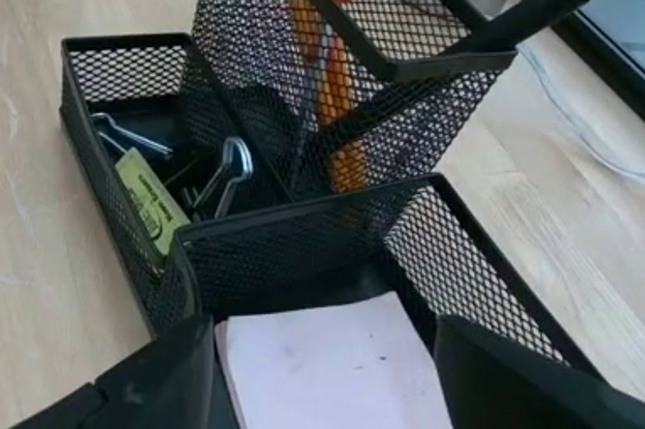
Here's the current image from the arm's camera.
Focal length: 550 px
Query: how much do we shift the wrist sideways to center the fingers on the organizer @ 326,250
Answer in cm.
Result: right 0.9
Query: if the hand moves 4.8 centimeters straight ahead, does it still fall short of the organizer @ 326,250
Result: Yep.
